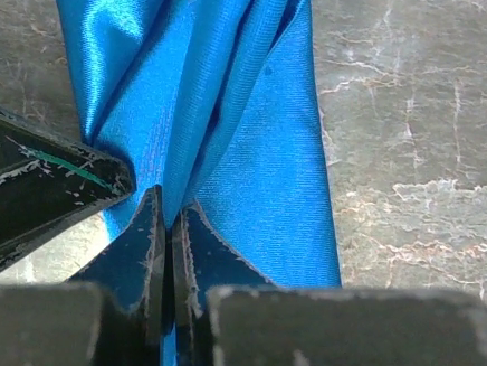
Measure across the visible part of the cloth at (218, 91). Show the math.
Actual size: about 8.3 cm
Opposite edges: (76, 100), (314, 86)
Size in pixels = sqrt((314 - 76)^2 + (100 - 86)^2) = 238 px
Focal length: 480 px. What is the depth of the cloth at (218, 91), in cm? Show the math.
Depth = focal length * actual size / size in pixels = 480 * 8.3 / 238 = 16.7 cm
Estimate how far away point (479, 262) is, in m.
0.163
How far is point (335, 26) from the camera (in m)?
0.168
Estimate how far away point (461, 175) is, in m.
0.163
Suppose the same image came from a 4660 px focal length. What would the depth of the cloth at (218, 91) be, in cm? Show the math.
Depth = focal length * actual size / size in pixels = 4660 * 8.3 / 238 = 162.5 cm
